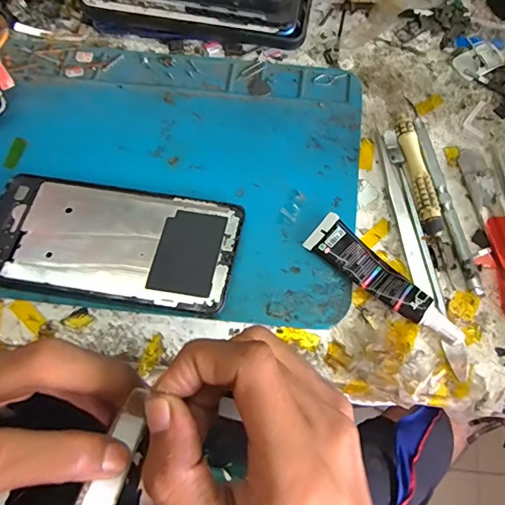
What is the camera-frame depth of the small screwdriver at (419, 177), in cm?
29.5
